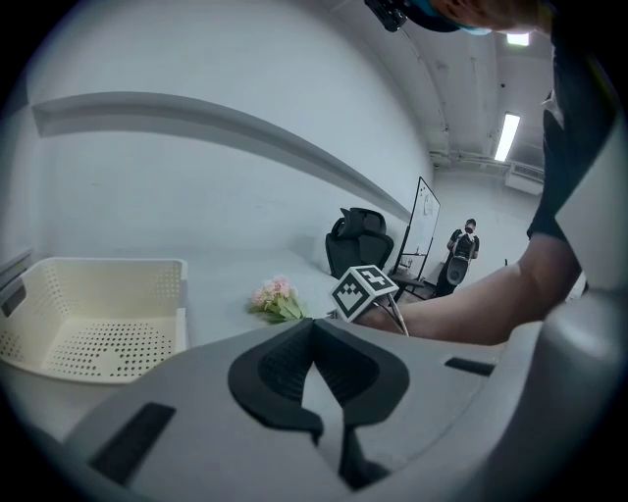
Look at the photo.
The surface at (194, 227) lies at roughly 0.7 meters from the camera.
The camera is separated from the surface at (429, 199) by 1.6 meters.
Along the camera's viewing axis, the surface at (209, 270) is 0.5 meters out.
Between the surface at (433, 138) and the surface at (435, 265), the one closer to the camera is the surface at (433, 138).
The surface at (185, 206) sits 0.6 meters from the camera.
